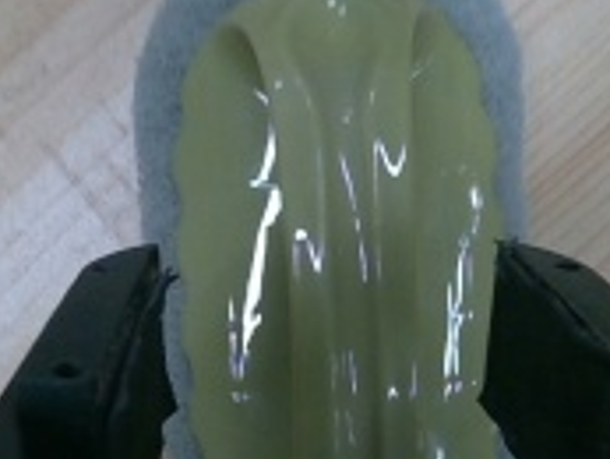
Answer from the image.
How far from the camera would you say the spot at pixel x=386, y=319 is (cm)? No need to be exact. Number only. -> 13
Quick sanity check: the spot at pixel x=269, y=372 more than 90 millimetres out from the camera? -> yes
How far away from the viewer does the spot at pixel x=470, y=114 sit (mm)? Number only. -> 142
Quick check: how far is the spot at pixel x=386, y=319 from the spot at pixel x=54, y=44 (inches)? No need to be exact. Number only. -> 4
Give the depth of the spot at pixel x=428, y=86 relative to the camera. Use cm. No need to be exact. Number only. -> 14
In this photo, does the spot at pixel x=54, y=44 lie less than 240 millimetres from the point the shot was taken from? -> yes
